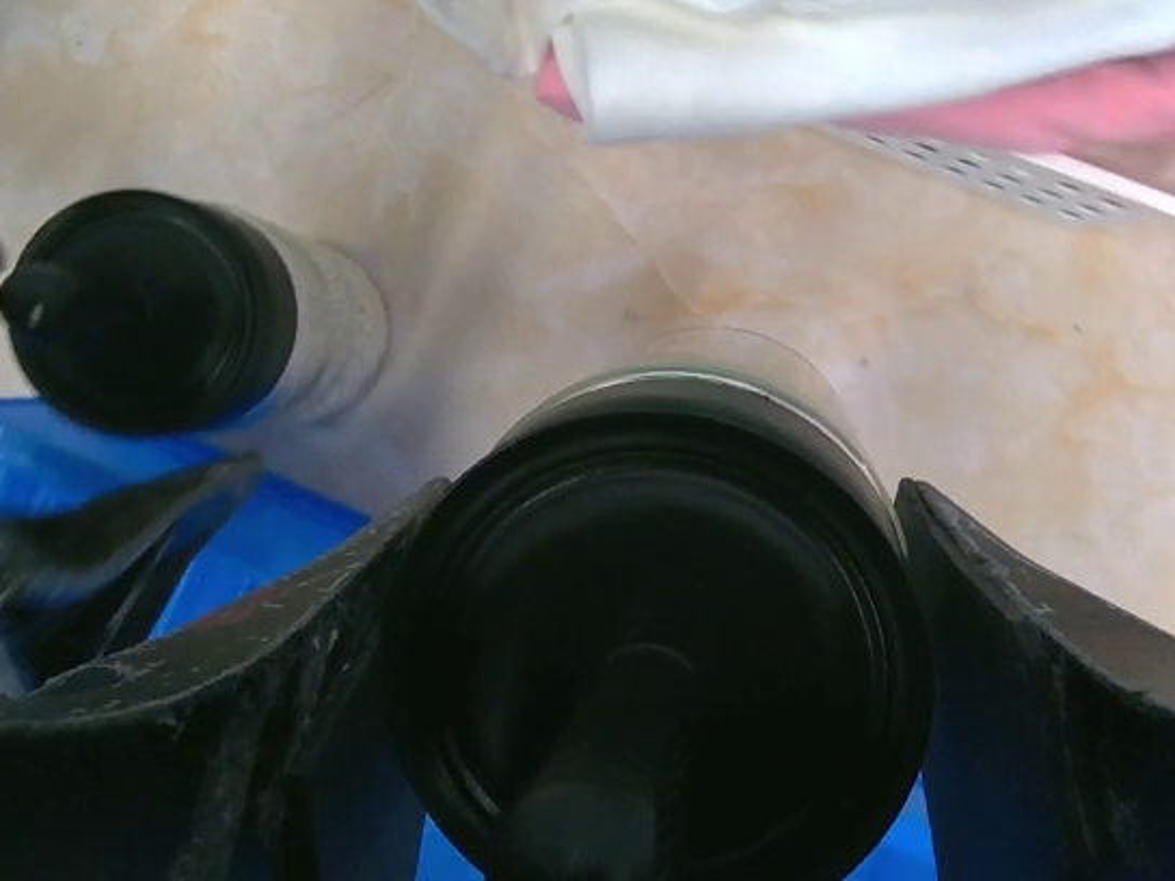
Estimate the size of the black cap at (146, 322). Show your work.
Physical size ≈ 5.9 cm
Opposite edges: (146, 191), (146, 432)
Size in the image = 432 - 191 = 241 px
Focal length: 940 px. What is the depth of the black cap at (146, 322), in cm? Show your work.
Distance = focal length × physical size / size in the image = 940 × 5.9 / 241 = 23.0 cm
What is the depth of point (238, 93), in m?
0.33
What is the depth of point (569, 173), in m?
0.34
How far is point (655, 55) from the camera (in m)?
0.22
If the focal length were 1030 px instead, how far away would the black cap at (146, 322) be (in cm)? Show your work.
Distance = focal length × physical size / size in the image = 1030 × 5.9 / 241 = 25.2 cm
